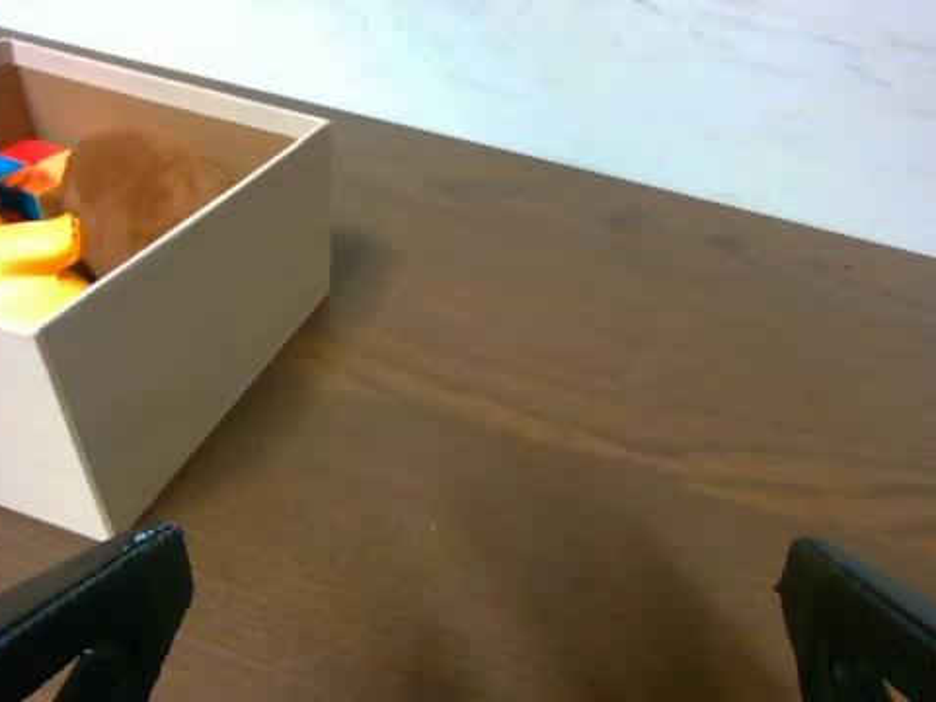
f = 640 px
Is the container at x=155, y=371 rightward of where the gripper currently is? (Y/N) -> N
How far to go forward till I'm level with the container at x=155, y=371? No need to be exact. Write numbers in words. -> thirteen centimetres
